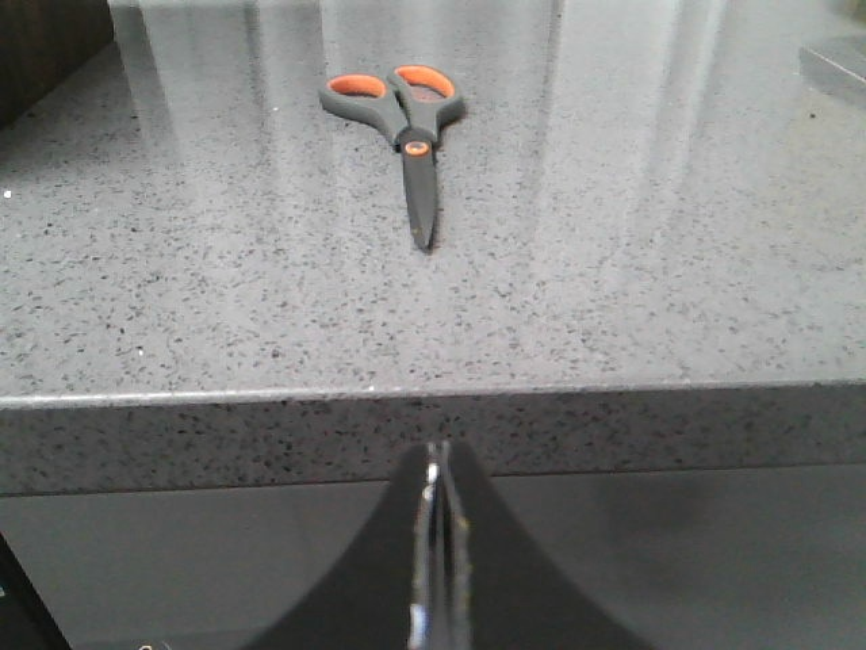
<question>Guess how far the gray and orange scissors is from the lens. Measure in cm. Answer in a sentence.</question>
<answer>The gray and orange scissors sits about 35.5 centimeters away.</answer>
